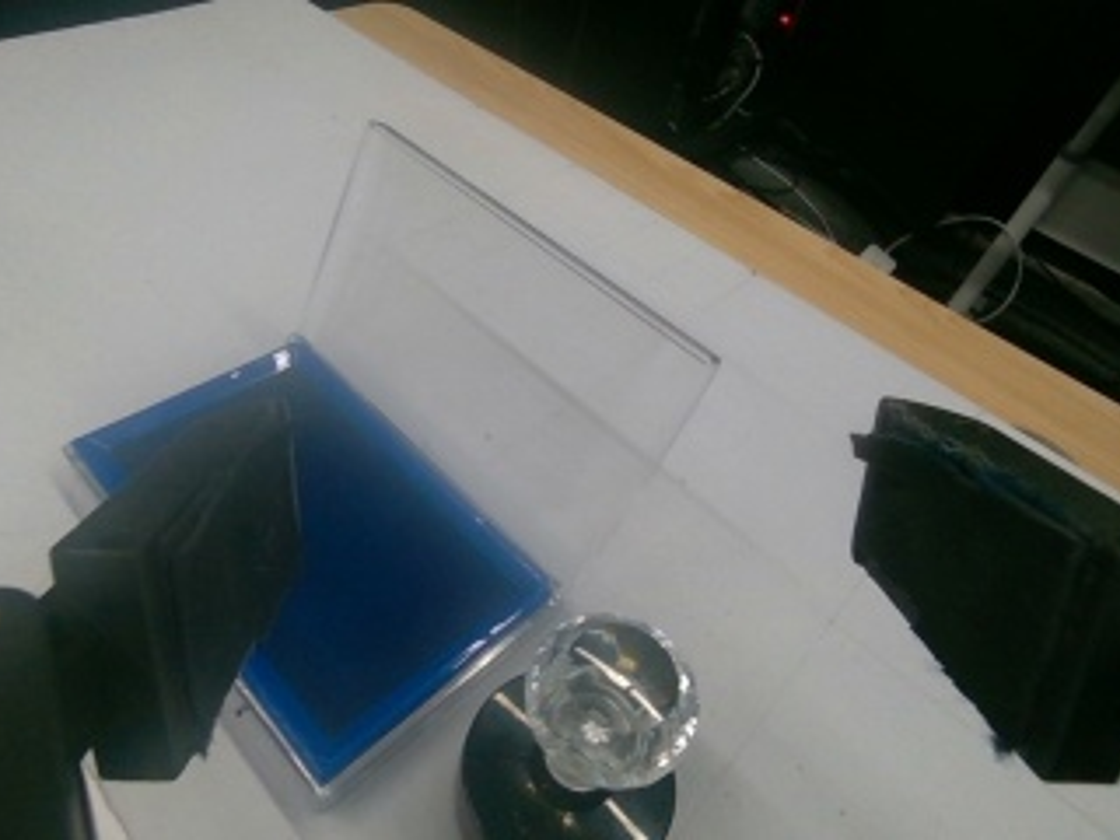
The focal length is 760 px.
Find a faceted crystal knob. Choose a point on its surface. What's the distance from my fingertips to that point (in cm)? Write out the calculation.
Where the fingertips would meet: pixel (576, 464), depth: about 11.2 cm
Faceted crystal knob: pixel (607, 687), depth: about 14.7 cm
Forward = object depth - fingertip depth = 14.7 - 11.2 = 3.5 cm
Right of the fingertips: about 0.9 cm
Down from the fingertips: about 4.5 cm
Total distance = sqrt(forward^2 + right^2 + down^2) = sqrt(3.5^2 + 0.9^2 + 4.5^2) = 5.8 cm
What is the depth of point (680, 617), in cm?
24.2
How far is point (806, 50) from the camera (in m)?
1.70
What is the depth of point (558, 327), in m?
0.22
